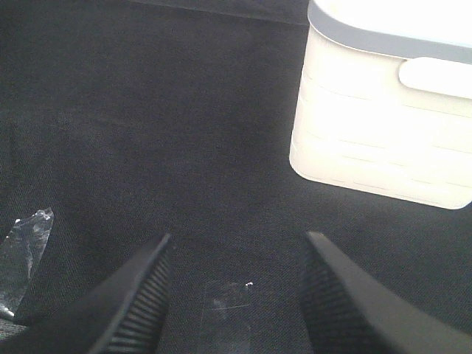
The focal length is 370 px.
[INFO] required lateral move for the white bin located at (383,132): right
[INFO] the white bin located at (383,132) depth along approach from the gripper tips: 229 millimeters
